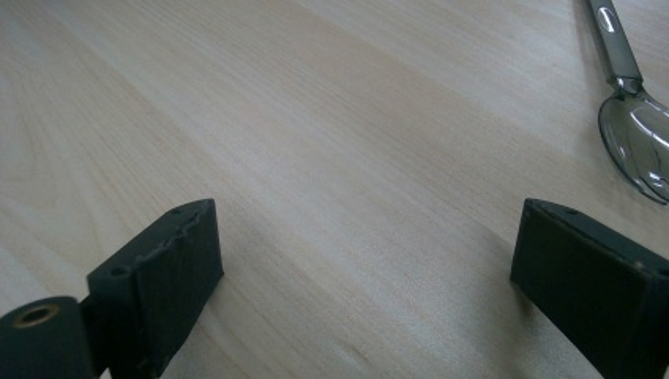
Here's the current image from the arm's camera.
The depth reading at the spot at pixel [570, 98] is 13.2 centimetres.
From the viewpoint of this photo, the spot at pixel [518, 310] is 9.6 centimetres away.
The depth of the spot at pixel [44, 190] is 11.5 centimetres.
